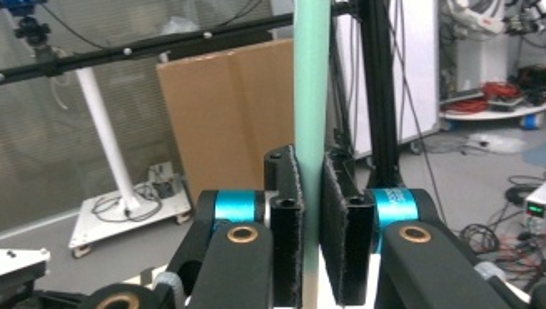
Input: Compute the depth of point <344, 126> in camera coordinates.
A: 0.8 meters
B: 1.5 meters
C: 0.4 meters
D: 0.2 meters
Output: B
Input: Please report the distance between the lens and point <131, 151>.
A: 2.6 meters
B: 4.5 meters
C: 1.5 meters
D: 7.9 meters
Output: A
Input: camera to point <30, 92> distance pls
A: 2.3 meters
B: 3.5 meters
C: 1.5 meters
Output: A
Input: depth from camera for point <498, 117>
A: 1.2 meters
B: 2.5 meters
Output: B
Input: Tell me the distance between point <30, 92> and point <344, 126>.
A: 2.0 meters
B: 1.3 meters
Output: A
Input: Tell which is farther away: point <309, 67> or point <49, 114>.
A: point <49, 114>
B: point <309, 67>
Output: A
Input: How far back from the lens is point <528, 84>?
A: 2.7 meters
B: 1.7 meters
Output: A
